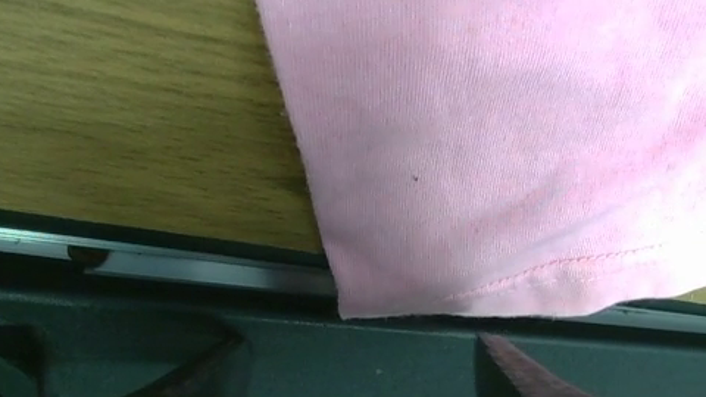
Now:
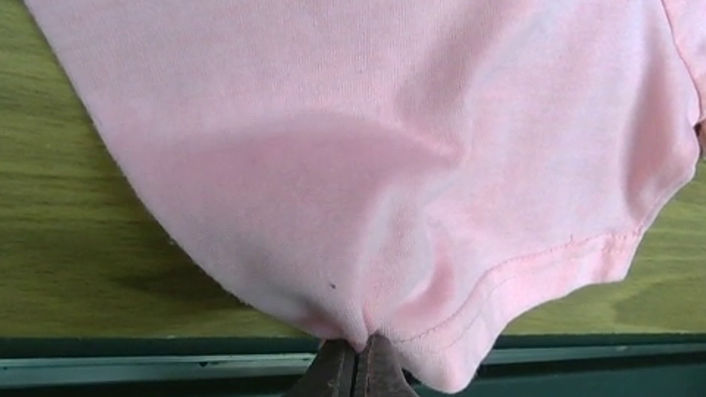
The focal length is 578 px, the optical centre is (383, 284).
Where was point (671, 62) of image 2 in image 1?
out of view
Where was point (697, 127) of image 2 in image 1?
out of view
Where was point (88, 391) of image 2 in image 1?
[222, 295]
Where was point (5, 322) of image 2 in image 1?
[141, 211]
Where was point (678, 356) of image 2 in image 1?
out of view
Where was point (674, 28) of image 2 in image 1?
out of view
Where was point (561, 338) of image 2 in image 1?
out of view
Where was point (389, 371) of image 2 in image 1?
on the gripper
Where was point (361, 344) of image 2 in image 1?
on the gripper
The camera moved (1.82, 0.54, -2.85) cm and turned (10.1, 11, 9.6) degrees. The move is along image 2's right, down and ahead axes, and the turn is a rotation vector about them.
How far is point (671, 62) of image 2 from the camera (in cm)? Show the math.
Same point in image 1: out of view, so can't triangulate
Depth ≈ 16.7 cm
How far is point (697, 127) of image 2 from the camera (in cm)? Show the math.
Same point in image 1: out of view, so can't triangulate
Depth ≈ 18.9 cm
